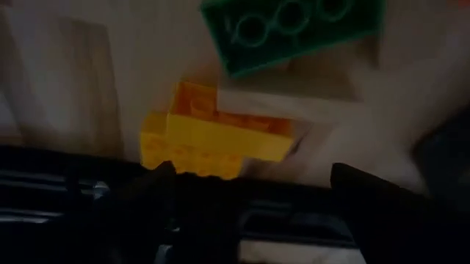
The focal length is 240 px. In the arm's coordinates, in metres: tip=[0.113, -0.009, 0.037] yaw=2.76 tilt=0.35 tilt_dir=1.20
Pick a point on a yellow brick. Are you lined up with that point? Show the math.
Yellow brick: at (221, 141)
Spot straight below the gripper: (255, 146)
Error right in the picture ≈ -0.018 m
Error up in the picture ≈ 0.004 m
Picture right, in the arm's axes = (cos(yaw), sin(yaw)) = (cos(2.76), sin(2.76)) = (-0.928, 0.372)
Picture up, in the arm's axes = (-sin(yaw), cos(yaw)) = (-0.372, -0.928)
Move = error right × picture right + error up × picture up = -0.018 × (-0.928, 0.372) + 0.004 × (-0.372, -0.928) = (0.015, -0.010) m
Target = tip + move = (0.113, -0.009) + (0.015, -0.010) = (0.128, -0.019) m
Length of the move = √(0.015² + (-0.010)²) = 0.018 m
Lined up (within 0.02 m)? 0.018 < 0.02, so yes
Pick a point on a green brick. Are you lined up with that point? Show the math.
Green brick: at (294, 28)
Spot straight below the gripper: (255, 146)
Error right in the picture ≈ 0.012 m
Error up in the picture ≈ 0.058 m
Picture right, in the arm's axes = (cos(yaw), sin(yaw)) = (cos(2.76), sin(2.76)) = (-0.928, 0.372)
Picture up, in the arm's axes = (-sin(yaw), cos(yaw)) = (-0.372, -0.928)
Move = error right × picture right + error up × picture up = 0.012 × (-0.928, 0.372) + 0.058 × (-0.372, -0.928) = (-0.033, -0.049) m
Target = tip + move = (0.113, -0.009) + (-0.033, -0.049) = (0.080, -0.058) m
Length of the move = √((-0.033)² + (-0.049)²) = 0.059 m
Lined up (within 0.02 m)? 0.059 ≥ 0.02, so no
